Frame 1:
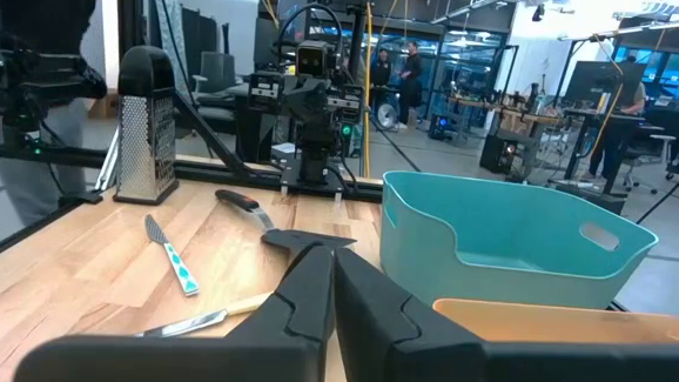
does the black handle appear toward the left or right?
Left.

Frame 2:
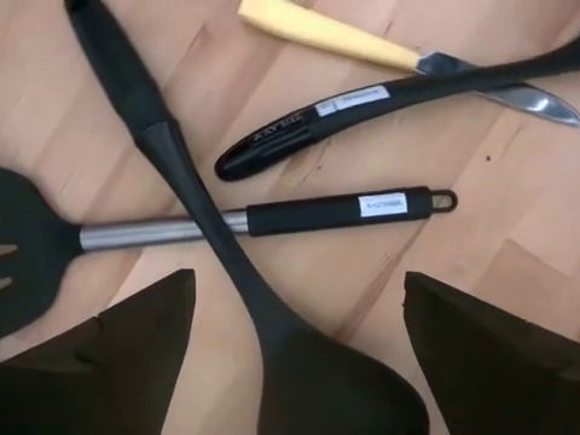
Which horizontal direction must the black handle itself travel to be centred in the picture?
Left.

